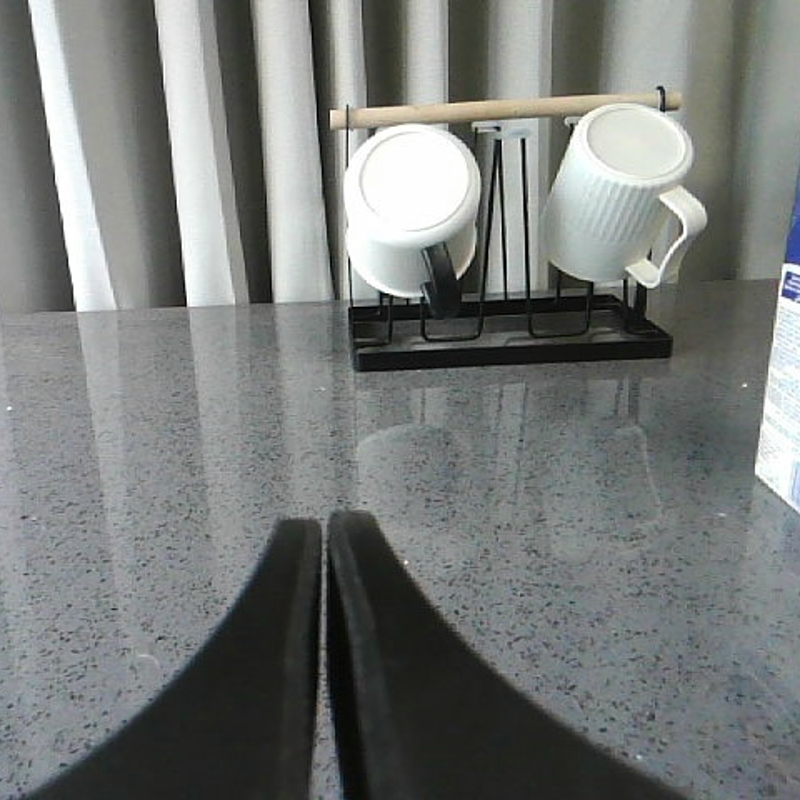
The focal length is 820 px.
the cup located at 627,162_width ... 10 cm
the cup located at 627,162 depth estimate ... 51 cm
